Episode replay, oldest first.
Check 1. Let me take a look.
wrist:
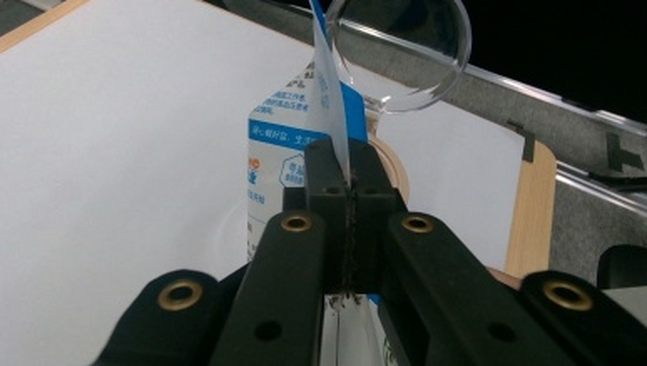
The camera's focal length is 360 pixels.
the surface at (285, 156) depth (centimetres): 16.0
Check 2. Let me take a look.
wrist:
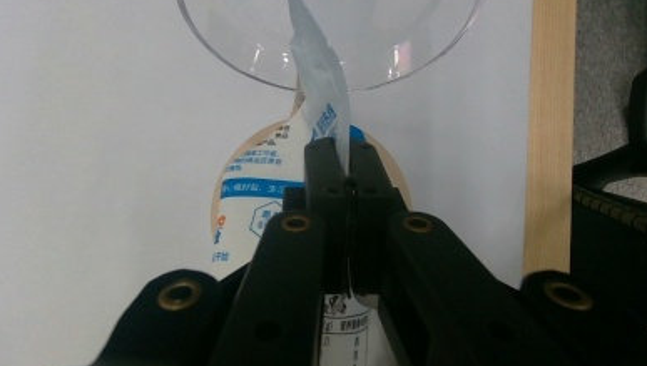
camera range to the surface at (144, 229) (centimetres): 22.7
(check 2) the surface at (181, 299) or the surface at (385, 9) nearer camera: surface at (181, 299)
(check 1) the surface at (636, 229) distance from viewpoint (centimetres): 118.3
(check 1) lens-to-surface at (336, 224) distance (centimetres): 8.6
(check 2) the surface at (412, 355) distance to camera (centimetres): 7.0
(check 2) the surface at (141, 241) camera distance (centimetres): 22.6
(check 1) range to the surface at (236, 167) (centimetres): 31.1
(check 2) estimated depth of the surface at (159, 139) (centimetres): 23.4
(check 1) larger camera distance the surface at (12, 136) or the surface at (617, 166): surface at (617, 166)
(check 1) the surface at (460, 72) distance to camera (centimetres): 19.5
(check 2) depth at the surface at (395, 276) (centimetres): 7.9
